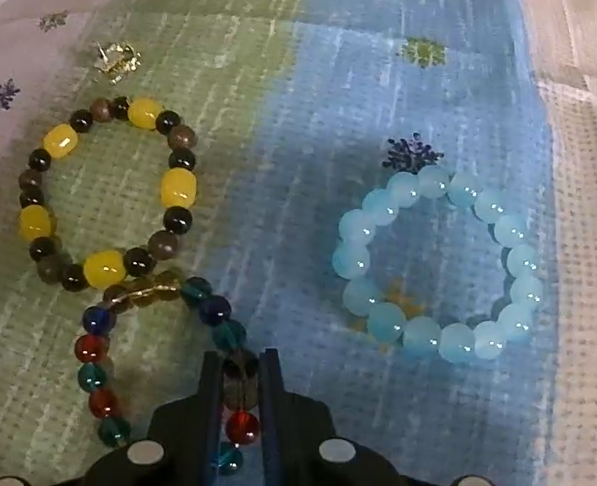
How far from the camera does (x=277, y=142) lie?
0.161 m

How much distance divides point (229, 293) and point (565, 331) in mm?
111

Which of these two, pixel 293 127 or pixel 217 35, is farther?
pixel 217 35

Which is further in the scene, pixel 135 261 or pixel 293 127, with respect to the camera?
pixel 293 127

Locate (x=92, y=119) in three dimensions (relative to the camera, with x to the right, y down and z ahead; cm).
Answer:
(-8.4, -5.2, 16.6)

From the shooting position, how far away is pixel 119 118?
16.7cm

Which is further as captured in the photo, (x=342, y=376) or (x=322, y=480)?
(x=342, y=376)

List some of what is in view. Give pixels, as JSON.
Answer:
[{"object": "yellow-and-black bead bracelet", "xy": [109, 192]}, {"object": "multicolour bead bracelet", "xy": [98, 349]}, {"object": "light blue bead bracelet", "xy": [440, 269]}]

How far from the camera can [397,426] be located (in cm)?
11.6

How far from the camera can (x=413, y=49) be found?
7.21 inches

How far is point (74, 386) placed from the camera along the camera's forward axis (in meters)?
0.121

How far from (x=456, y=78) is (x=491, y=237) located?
0.075m

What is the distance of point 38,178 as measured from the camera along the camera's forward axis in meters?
0.154

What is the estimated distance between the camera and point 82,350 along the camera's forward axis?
4.84 inches

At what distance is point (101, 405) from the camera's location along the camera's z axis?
11.6 cm

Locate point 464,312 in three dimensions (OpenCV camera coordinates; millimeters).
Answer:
(52, 21, 132)

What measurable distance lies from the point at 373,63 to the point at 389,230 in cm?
8.0

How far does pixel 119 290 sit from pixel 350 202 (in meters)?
0.082
